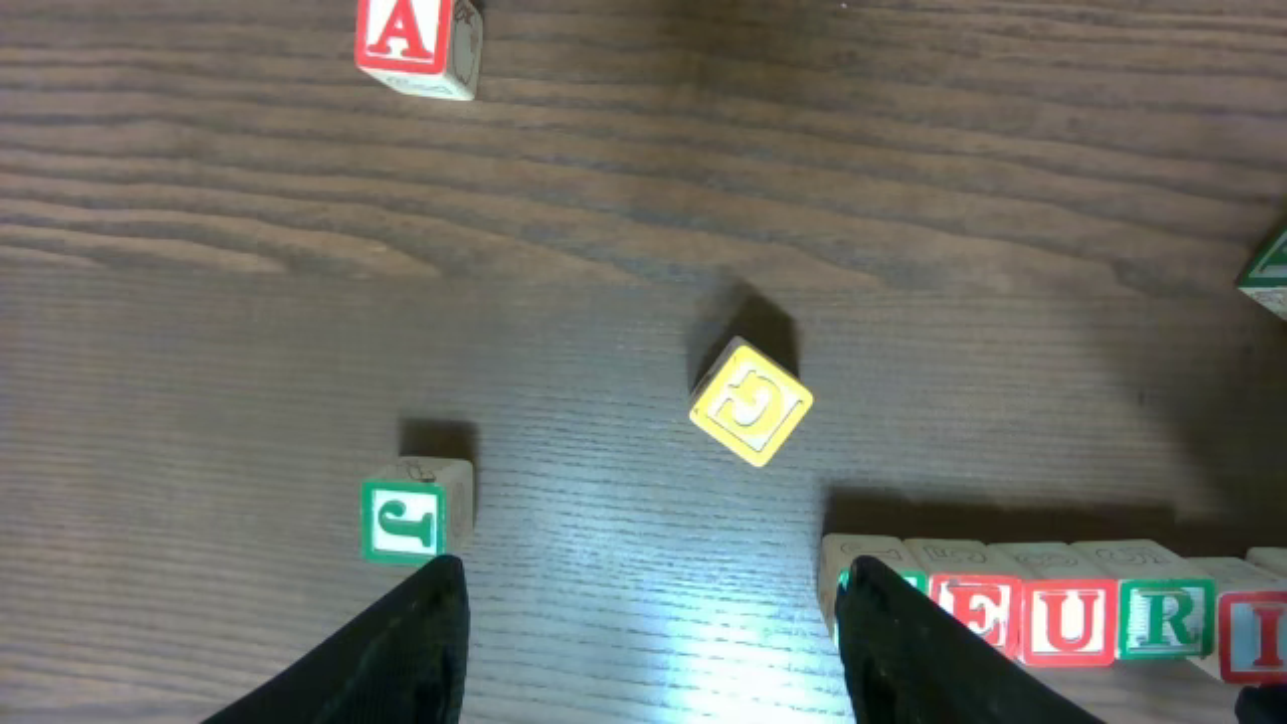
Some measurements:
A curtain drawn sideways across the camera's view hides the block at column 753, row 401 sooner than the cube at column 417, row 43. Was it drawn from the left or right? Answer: Right.
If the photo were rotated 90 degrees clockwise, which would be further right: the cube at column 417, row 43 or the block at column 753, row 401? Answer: The cube.
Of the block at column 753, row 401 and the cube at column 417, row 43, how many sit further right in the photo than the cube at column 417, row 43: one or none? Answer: One.
